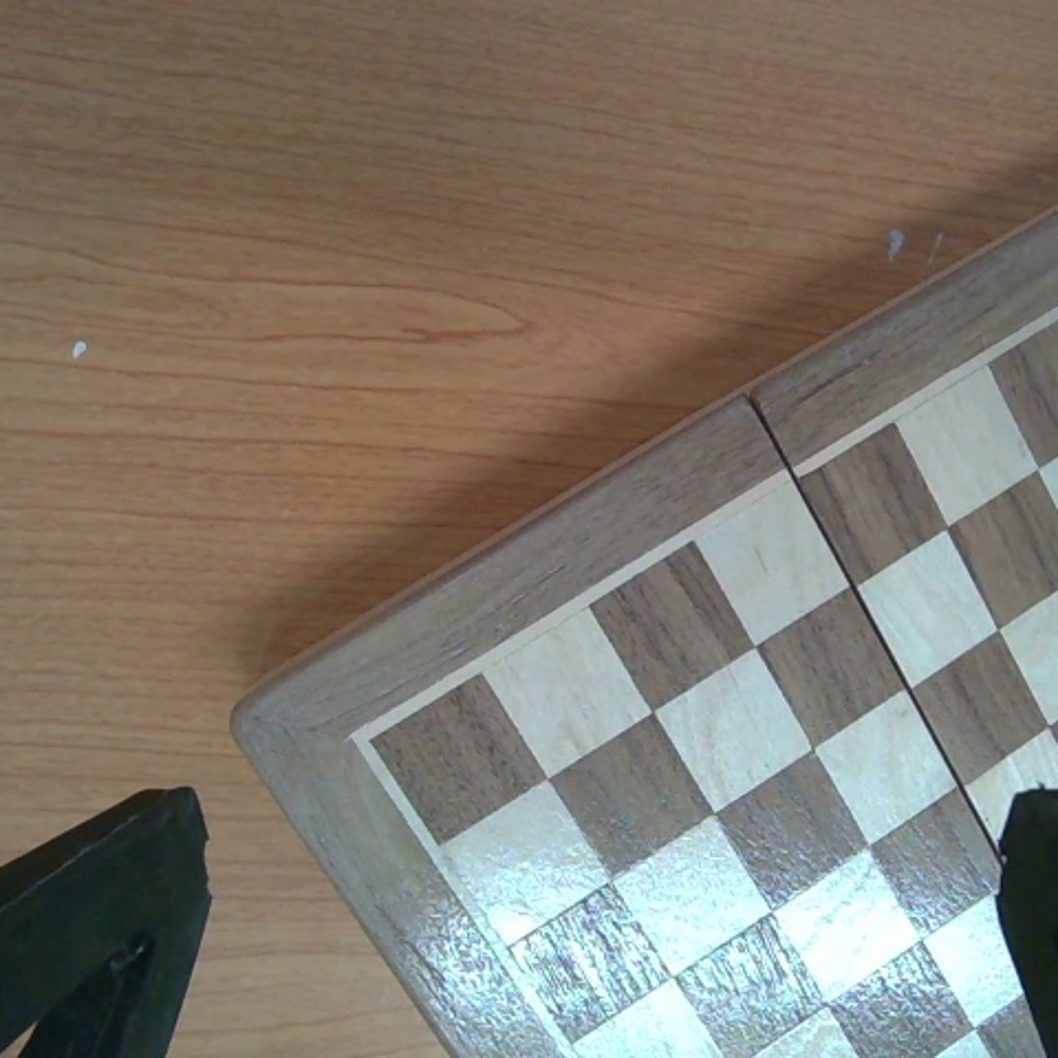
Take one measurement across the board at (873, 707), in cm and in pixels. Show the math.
Real span: about 15.4 cm
Edges: (705, 413), (995, 920)
Span in the image = sqrt((995 - 705)^2 + (920 - 413)^2) = 584 px
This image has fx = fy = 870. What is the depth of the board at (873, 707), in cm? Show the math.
Depth = focal length * real span / span in the image = 870 * 15.4 / 584 = 22.9 cm
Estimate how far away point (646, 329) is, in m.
0.228
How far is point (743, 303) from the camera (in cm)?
23.1
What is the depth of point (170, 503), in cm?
21.2
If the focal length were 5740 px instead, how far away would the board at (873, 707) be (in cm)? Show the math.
Depth = focal length * real span / span in the image = 5740 * 15.4 / 584 = 151.4 cm
